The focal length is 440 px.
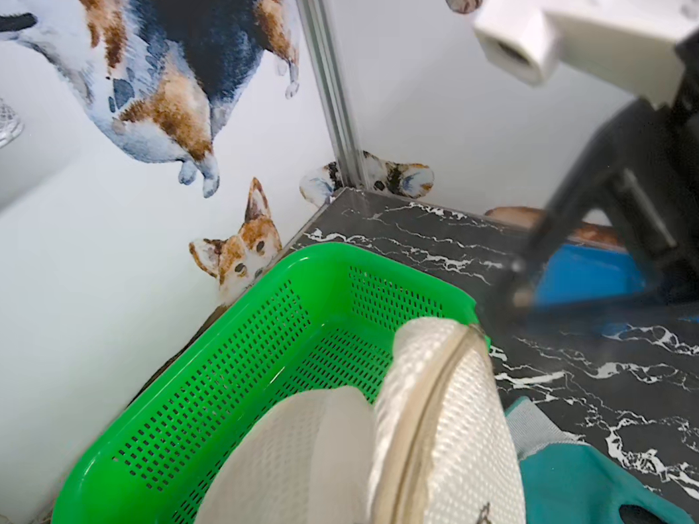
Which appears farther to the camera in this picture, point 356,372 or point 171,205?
point 171,205

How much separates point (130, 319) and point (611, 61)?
0.546m

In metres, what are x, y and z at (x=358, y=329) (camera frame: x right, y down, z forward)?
(0.013, 0.081, 0.560)

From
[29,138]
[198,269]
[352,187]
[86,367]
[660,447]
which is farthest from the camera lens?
[352,187]

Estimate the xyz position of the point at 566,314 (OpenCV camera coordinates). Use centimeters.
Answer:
(8.5, 1.9, 16.7)

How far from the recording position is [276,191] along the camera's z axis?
27.74 inches

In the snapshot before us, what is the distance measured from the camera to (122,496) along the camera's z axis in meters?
0.418

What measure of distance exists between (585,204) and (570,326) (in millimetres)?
44

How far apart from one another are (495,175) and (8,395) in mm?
649

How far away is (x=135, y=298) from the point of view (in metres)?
0.554

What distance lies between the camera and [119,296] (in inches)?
21.19

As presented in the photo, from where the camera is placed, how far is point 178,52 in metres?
0.536

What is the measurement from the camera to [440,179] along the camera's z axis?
74.0 centimetres

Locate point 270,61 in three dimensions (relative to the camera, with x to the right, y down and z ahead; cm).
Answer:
(-10.4, -25.3, 63.9)

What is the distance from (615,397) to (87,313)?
0.571 meters

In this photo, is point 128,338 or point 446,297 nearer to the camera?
point 446,297

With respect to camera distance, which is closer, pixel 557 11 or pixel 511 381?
pixel 557 11

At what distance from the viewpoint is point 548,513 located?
363 mm

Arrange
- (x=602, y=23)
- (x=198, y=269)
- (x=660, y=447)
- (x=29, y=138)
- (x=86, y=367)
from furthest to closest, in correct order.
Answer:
1. (x=198, y=269)
2. (x=86, y=367)
3. (x=29, y=138)
4. (x=660, y=447)
5. (x=602, y=23)

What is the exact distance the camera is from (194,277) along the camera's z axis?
2.020 feet

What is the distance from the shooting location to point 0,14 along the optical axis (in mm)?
407

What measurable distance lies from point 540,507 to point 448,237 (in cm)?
37.5
